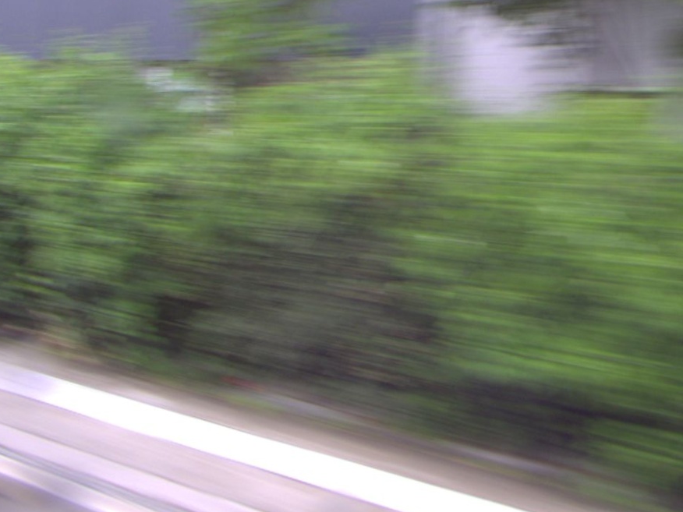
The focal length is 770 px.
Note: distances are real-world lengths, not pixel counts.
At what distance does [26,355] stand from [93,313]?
644mm

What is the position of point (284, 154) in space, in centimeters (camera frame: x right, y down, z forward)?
(-38, -69, 565)

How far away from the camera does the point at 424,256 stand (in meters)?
5.21

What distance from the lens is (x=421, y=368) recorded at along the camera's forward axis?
6.07 meters

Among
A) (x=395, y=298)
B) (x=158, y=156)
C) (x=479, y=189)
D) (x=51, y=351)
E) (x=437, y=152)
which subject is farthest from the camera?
(x=51, y=351)

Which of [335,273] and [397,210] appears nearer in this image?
[397,210]

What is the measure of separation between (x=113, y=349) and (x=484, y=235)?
4177 millimetres

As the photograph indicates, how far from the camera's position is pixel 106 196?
21.9 ft

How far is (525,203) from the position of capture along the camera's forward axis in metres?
4.40

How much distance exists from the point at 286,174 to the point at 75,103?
252cm

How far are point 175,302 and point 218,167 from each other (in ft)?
5.37

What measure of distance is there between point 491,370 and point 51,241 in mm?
4008

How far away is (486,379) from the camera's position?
5120mm

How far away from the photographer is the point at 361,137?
563cm

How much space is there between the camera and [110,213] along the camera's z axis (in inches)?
262

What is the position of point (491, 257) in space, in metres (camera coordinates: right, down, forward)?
(0.92, 0.01, 4.66)

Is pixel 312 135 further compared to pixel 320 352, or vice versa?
pixel 320 352

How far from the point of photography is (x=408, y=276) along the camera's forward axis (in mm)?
5447

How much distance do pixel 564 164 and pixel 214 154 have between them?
9.43ft

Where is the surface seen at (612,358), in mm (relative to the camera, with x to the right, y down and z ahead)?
(1461, 540, 3979)

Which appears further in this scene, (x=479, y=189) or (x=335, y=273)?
(x=335, y=273)

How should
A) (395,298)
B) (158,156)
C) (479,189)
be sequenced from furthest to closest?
(158,156) > (395,298) > (479,189)

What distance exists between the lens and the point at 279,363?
6.91m
